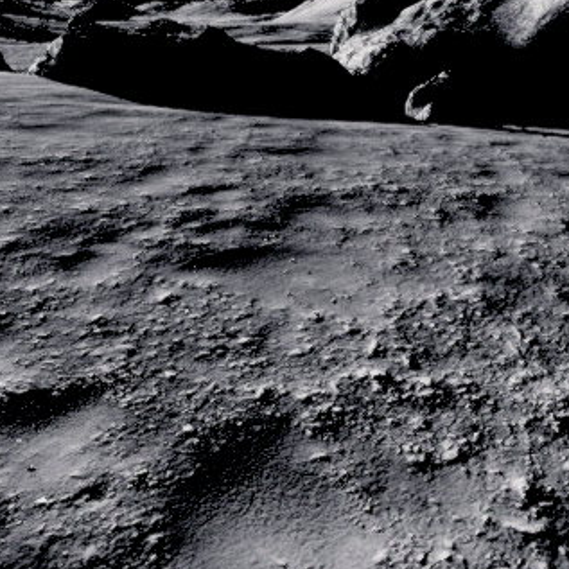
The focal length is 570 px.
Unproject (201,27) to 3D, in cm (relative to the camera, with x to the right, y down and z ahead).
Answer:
(-265, -799, 1778)

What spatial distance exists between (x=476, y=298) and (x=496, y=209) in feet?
7.90

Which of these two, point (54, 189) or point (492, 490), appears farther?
point (54, 189)

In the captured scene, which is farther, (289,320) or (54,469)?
(289,320)

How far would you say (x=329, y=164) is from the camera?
27.0ft

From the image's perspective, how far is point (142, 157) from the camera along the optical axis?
7866 mm

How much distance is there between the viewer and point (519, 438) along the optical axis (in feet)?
10.7

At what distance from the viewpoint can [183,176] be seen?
7.13 meters

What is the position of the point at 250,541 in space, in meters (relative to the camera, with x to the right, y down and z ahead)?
(-0.16, 1.12, 2.49)

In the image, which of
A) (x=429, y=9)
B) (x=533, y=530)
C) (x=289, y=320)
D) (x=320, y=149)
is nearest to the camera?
(x=533, y=530)

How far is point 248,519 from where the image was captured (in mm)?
2593

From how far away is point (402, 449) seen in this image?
3.11 meters

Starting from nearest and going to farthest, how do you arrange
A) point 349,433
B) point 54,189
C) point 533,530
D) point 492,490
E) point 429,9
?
point 533,530 → point 492,490 → point 349,433 → point 54,189 → point 429,9

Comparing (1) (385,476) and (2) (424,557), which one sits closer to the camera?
(2) (424,557)

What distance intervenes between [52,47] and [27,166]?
11.1m

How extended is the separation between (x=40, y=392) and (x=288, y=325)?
1745 mm

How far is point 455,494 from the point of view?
2859mm

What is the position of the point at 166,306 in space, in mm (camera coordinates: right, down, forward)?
(-911, 161, 4255)

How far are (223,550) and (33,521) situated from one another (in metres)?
0.86

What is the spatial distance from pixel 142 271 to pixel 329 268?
5.28ft

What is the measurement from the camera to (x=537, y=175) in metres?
8.32

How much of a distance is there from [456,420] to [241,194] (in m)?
4.09

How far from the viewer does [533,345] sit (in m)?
4.17
